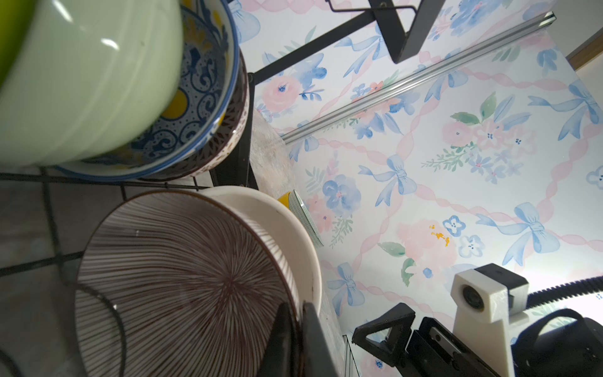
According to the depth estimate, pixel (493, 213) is 64.0 centimeters from the camera.
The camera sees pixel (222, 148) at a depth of 12.6 centimeters.
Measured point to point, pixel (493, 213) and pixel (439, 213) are 14.2 centimeters apart.
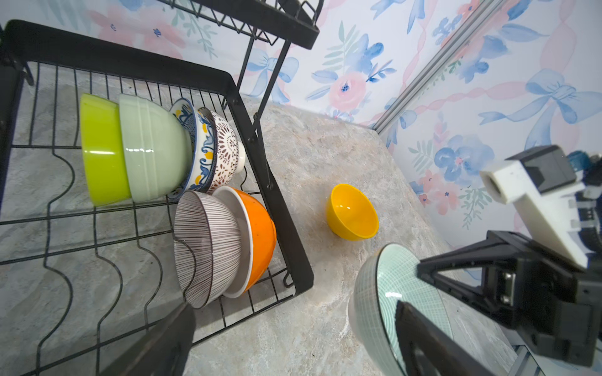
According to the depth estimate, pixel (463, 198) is 59.9 centimeters from the camera.
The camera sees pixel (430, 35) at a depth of 57.9 centimeters.
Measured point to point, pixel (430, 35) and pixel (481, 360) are 73.2 centimeters apart.
